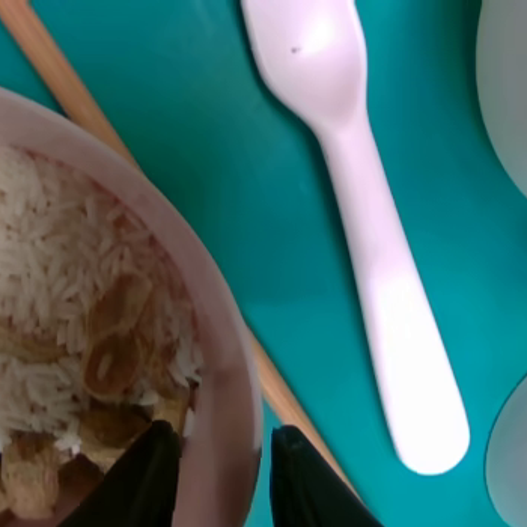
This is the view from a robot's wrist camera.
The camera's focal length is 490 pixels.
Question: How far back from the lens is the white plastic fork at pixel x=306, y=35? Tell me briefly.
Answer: Somewhere near 0.115m.

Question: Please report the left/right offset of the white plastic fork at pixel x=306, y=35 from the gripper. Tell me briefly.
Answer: Roughly 0.020m right for the white plastic fork at pixel x=306, y=35.

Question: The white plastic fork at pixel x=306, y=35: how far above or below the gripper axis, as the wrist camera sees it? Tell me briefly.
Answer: Approximately 0.072m up.

